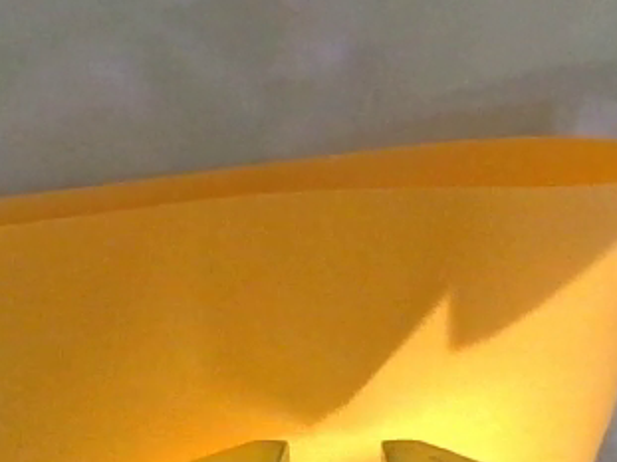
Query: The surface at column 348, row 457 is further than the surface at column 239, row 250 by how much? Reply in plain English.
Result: Around 2.3 centimeters, I think.
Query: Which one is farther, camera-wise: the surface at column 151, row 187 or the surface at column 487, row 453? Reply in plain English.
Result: The surface at column 487, row 453, it's more distant.
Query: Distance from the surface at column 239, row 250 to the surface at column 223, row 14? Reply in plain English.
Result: It's about 2.5 centimeters.
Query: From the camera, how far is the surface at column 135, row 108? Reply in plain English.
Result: Approximately 7.4 centimeters.
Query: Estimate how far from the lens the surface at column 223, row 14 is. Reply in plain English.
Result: It's roughly 7.4 centimeters from the lens.
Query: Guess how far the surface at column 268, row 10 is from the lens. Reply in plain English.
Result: It's roughly 7.7 centimeters from the lens.
